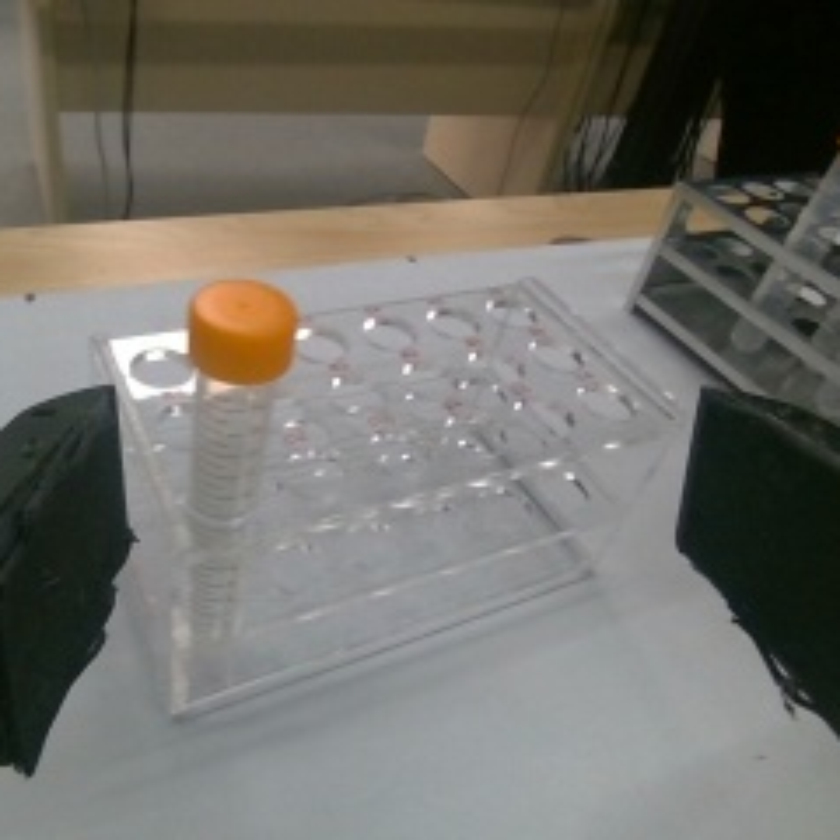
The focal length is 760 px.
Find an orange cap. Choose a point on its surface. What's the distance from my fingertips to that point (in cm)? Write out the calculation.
Where the fingertips would meet: at (392, 433), depth ~ 11.2 cm
Orange cap: at (239, 320), depth ~ 14.0 cm
Ahead = object depth - fingertip depth = 14.0 - 11.2 = 2.8 cm
Right of the fingertips ~ -2.6 cm
Down from the fingertips ~ -2.0 cm
Straight-line distance = sqrt(ahead**2 + right**2 + down**2) = sqrt(2.8**2 + (-2.6)**2 + (-2.0)**2) = 4.3 cm
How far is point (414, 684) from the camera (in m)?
0.22
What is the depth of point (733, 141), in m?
1.39
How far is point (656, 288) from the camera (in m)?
0.40
